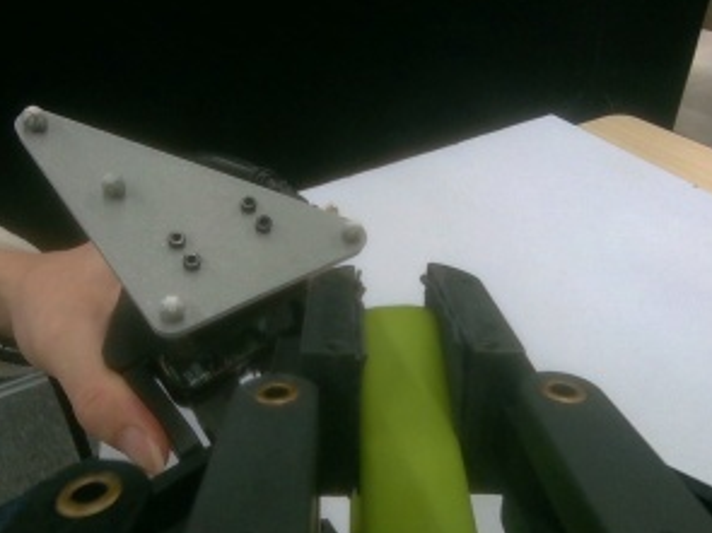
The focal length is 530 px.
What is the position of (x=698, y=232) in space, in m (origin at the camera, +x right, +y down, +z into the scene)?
(0.260, -0.026, 0.401)

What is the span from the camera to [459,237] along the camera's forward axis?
0.439m

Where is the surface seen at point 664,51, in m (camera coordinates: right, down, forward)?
(0.733, -0.510, 1.261)

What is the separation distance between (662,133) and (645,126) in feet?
0.079

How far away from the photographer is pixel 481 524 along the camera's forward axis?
0.824 feet

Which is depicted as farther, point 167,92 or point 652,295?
point 167,92

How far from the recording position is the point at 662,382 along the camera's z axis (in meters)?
0.300

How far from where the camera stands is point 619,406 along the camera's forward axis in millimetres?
292

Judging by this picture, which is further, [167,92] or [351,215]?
[167,92]

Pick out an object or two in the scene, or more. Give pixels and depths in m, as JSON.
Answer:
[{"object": "pouch", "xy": [409, 428], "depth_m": 0.079}]

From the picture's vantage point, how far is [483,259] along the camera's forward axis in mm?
411

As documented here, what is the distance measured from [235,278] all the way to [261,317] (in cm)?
4.6

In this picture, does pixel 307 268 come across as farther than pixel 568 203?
No

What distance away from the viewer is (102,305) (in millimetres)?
172

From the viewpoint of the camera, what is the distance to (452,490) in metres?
0.072

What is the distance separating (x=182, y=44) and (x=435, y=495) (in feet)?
2.781

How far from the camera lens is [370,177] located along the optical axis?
544 mm

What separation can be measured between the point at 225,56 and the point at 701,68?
2.302m
